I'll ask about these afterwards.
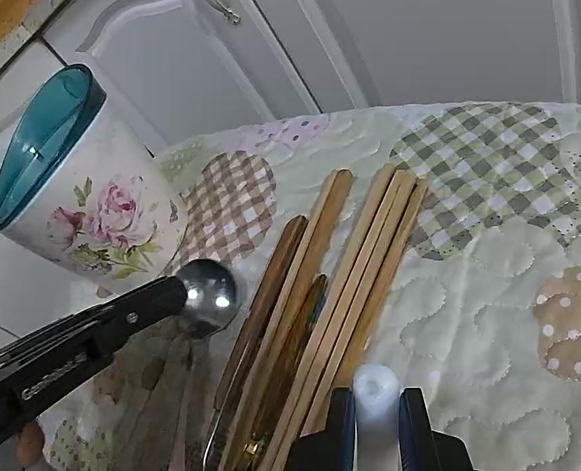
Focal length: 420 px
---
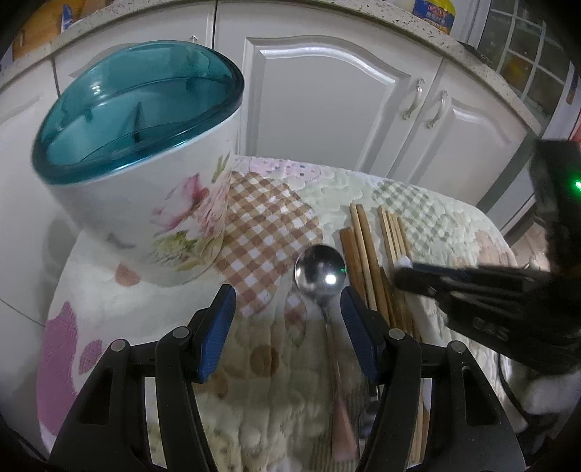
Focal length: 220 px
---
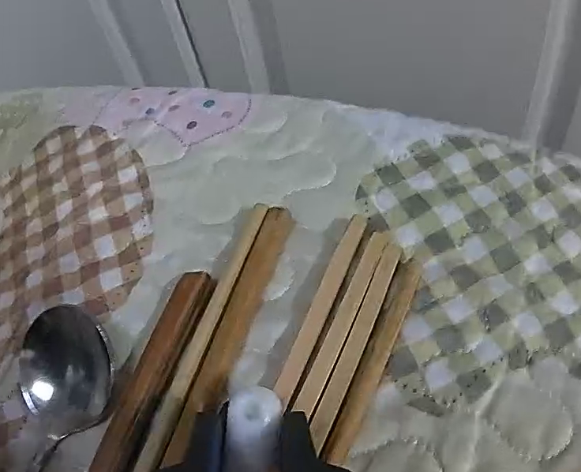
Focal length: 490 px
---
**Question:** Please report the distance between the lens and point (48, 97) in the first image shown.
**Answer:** 28.3 cm, roughly.

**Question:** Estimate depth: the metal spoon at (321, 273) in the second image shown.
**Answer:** 15.0 cm.

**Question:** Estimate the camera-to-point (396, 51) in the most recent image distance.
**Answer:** About 42.3 cm.

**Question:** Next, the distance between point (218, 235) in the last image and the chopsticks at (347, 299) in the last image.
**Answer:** About 5.4 cm, straight-line.

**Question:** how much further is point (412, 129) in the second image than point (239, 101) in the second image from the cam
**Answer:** 33.3 cm more distance.

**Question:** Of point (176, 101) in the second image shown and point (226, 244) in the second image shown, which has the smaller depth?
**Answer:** Point (176, 101) in the second image shown, by the look of it.

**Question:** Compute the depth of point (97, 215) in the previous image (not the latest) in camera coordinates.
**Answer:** It's roughly 6.6 cm from the lens.

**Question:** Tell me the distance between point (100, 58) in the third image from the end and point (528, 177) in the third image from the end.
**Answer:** Roughly 74.5 cm in a straight line.

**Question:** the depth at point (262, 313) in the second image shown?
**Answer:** It's about 14.6 cm away.

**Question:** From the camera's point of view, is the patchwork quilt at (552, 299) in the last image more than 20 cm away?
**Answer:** no

